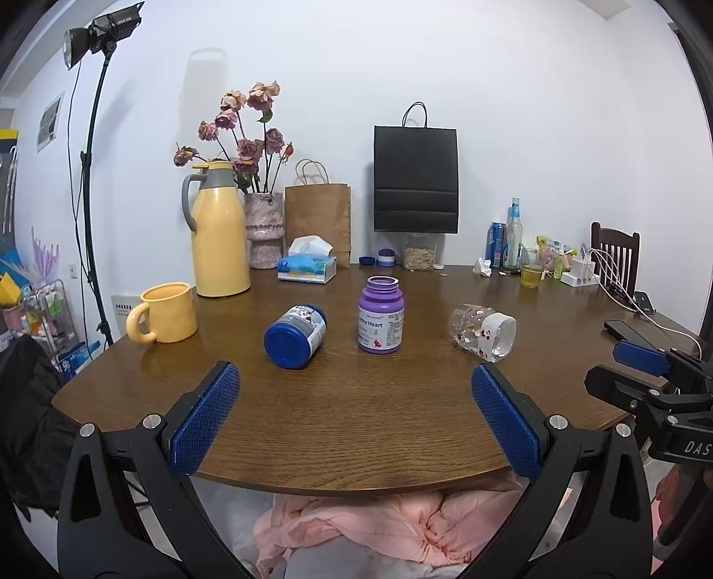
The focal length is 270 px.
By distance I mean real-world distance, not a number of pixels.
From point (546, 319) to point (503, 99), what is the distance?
830 mm

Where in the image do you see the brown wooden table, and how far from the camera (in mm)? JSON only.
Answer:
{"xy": [357, 414], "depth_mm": 260}

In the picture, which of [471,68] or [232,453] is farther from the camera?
[471,68]

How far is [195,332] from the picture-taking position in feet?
1.353

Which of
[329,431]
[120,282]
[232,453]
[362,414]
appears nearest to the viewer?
[232,453]

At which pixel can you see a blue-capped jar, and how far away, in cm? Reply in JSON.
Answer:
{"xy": [295, 335], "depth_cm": 31.7}

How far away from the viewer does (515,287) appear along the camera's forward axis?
697 millimetres

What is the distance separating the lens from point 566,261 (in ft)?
2.608

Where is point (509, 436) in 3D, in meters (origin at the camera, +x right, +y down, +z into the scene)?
(0.052, 0.051, 0.071)

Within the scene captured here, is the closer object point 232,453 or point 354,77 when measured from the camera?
point 232,453

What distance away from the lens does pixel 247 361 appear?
344mm

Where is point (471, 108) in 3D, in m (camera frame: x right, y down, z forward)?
(0.417, -0.624, 0.770)

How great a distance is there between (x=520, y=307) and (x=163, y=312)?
27.73 inches

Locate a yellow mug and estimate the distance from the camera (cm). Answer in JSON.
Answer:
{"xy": [164, 313], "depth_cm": 35.2}

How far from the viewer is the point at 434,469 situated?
0.613ft

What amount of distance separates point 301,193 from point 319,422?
73.3 cm

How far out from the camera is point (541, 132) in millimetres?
778

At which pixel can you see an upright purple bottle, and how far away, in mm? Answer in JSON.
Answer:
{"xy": [381, 314], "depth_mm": 358}

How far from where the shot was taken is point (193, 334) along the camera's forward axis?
0.403 metres

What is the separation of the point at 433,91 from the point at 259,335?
92.9cm

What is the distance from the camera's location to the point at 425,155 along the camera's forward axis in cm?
72.4

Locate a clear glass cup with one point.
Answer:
[482,331]
